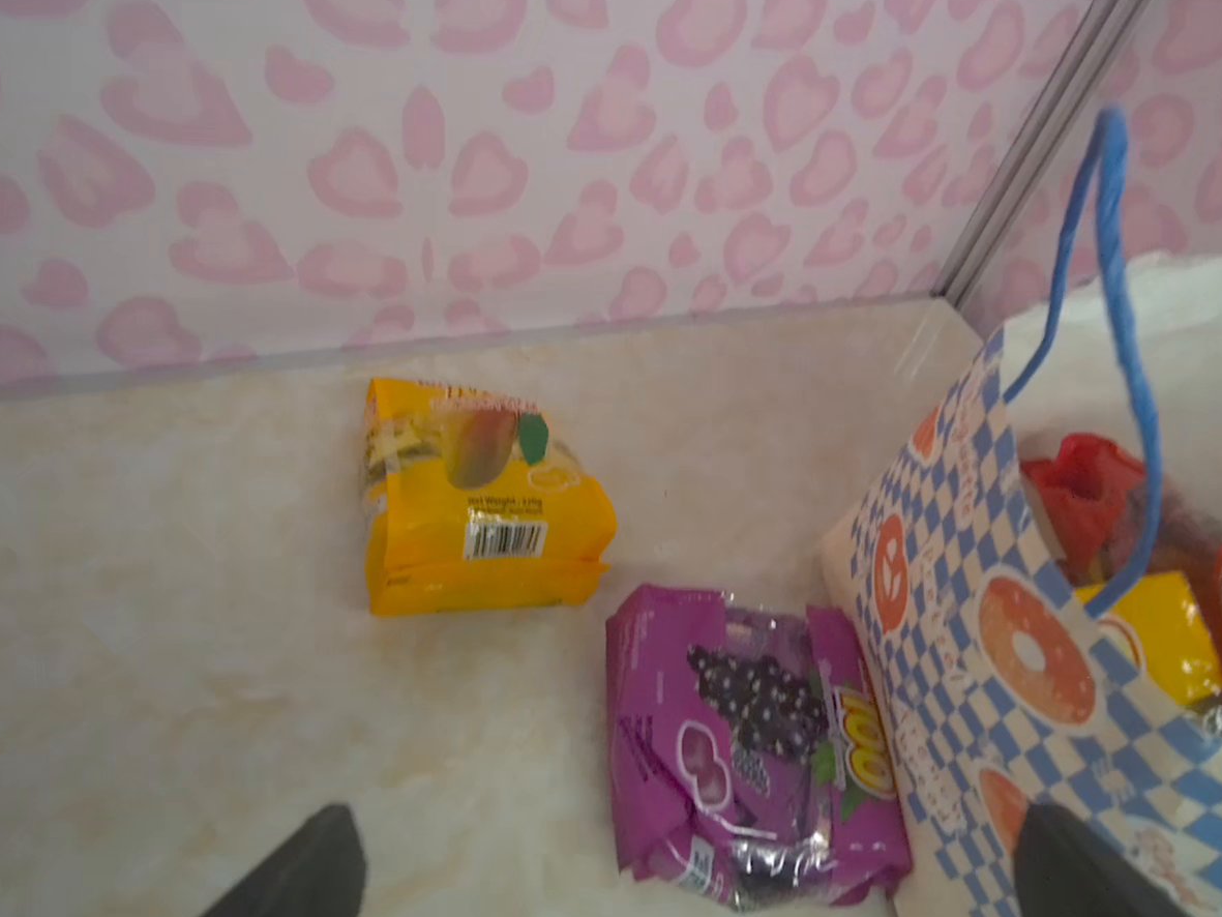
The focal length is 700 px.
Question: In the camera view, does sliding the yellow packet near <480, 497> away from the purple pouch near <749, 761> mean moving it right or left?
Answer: left

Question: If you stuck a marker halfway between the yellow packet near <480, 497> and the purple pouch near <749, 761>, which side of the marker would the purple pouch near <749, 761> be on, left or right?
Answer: right

